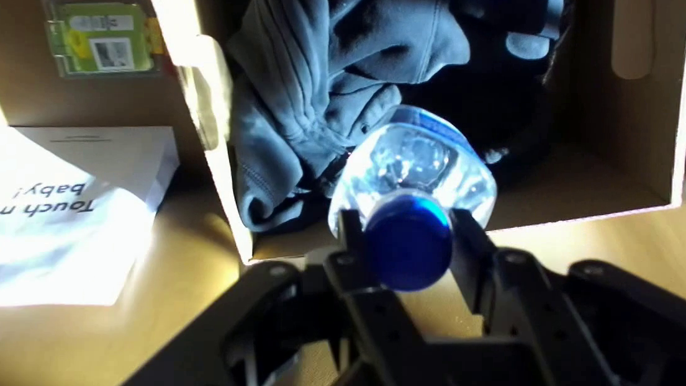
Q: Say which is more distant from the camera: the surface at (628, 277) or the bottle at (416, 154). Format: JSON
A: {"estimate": "bottle at (416, 154)"}
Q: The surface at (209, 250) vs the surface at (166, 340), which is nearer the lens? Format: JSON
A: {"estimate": "surface at (166, 340)"}
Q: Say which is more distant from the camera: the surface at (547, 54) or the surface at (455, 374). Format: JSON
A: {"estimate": "surface at (547, 54)"}
